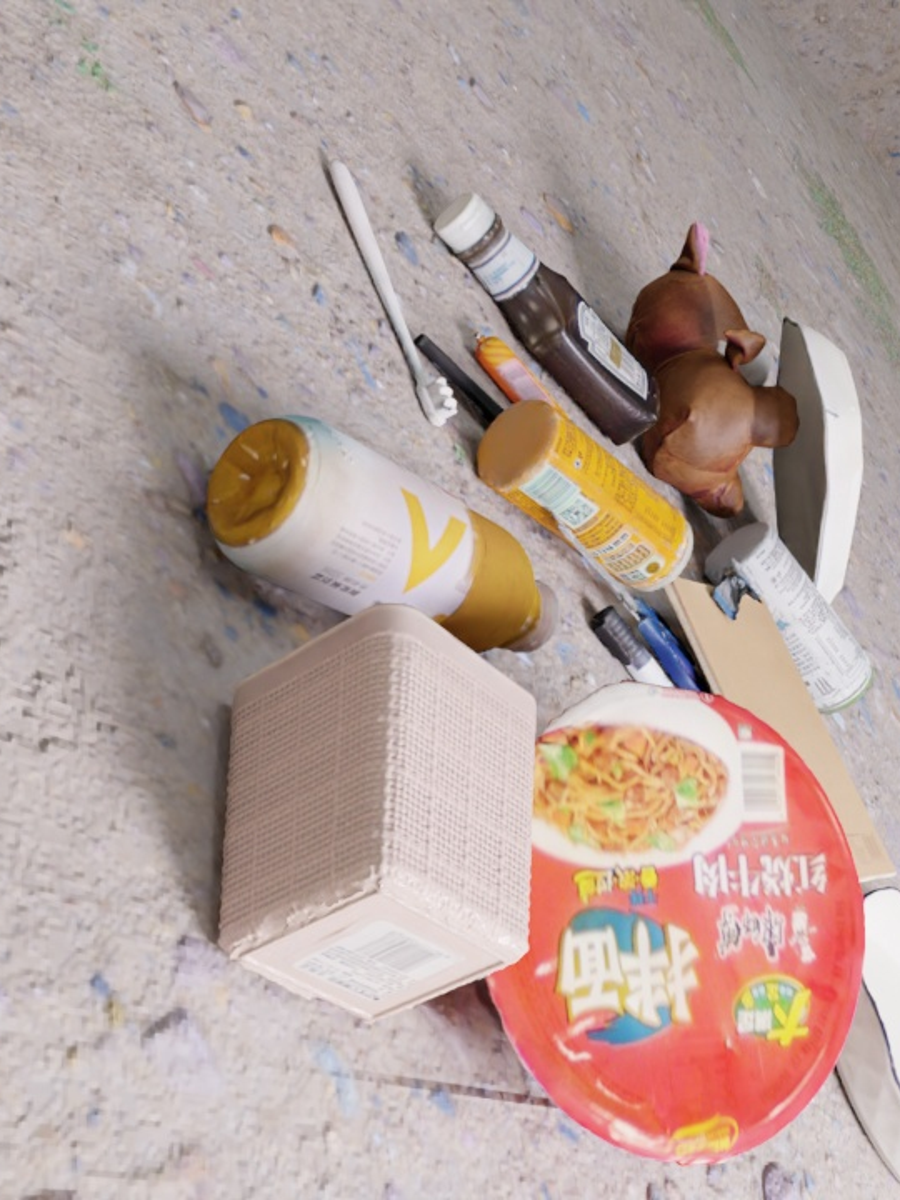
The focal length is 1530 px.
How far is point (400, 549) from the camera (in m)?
0.639
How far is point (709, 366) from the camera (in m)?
1.073
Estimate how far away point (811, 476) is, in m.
1.127
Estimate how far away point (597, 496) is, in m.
0.870
